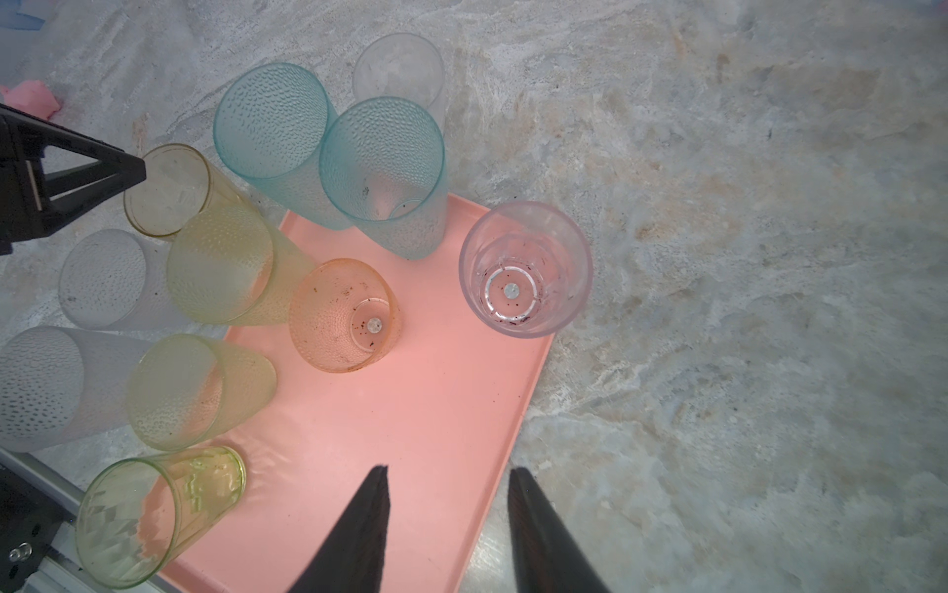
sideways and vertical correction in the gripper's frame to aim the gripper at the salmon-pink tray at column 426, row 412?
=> left: 1.7 centimetres and down: 12.7 centimetres
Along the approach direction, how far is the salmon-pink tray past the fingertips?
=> about 15.4 centimetres
